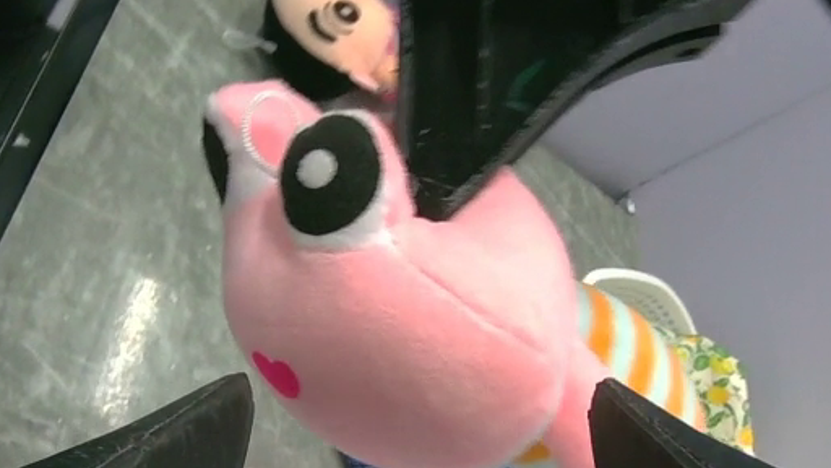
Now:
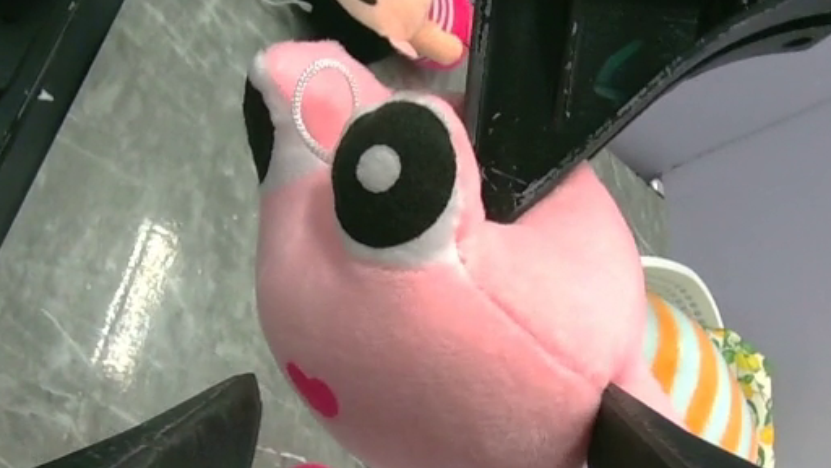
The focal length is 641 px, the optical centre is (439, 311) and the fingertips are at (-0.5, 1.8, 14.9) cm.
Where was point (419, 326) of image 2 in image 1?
[359, 297]
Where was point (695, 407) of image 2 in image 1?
[635, 377]
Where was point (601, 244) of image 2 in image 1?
[521, 232]
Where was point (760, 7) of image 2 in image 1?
[639, 25]
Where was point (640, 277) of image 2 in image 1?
[564, 260]
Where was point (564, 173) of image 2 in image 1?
[485, 177]
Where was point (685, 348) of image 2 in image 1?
[620, 326]
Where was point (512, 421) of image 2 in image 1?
[447, 373]
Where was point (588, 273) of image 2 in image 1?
[509, 253]
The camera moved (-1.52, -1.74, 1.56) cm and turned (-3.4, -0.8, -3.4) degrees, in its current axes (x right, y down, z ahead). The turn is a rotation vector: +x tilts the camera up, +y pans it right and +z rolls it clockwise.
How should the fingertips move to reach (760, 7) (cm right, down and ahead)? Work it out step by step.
Same point in image 1: (639, 25)
Lens distortion: small
Without the rotation = (639, 25) rotated by (3.4, 0.8, 3.4) degrees = (673, -10)
Disparity in x = 673 − 760 = -87 px
Pixels from centre = 673 − 439 = 234 px
Depth = (focal length × move right − pixels from centre × move ahead) ÷ disparity = (641 × (-1.52) − 234 × 1.56) ÷ (-87) = (-974.32 − 365.04) ÷ (-87) = -1339.36 ÷ (-87) = 15.4 cm
Right of the camera = (x − centre x) × depth ÷ focal length = (760 − 439) × 15.4 ÷ 641 = 7.7 cm
Down from the camera = (y − centre y) × depth ÷ focal length = (7 − 311) × 15.4 ÷ 641 = -7.3 cm
Offset = (right, down, depth) − fingertips = (7.7, -7.3, 15.4) − (-0.5, 1.8, 14.9) = (8.2, -9.1, 0.5) cm
If I closed now, would that point be between the fingertips? no
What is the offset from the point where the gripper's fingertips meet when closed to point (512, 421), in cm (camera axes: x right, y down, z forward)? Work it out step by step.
Same point in image 1: (447, 373)
Lens distortion: small
Without the rotation = (447, 373) rotated by (3.4, 0.8, 3.4) degrees = (453, 335)
Disparity in y = 335 − 421 = -86 px
Pixels from centre = 335 − 311 = 24 px
Depth = (focal length × move down − pixels from centre × move ahead) ÷ disparity = (641 × (-1.74) − 24 × 1.56) ÷ (-86) = (-1115.34 − 37.44) ÷ (-86) = -1152.78 ÷ (-86) = 13.4 cm
Right of the camera = (x − centre x) × depth ÷ focal length = (512 − 439) × 13.4 ÷ 641 = 1.5 cm
Down from the camera = (y − centre y) × depth ÷ focal length = (421 − 311) × 13.4 ÷ 641 = 2.3 cm
Offset = (right, down, depth) − fingertips = (1.5, 2.3, 13.4) − (-0.5, 1.8, 14.9) = (2.0, 0.5, -1.5) cm
If I closed now, would that point be between the fingertips? maybe
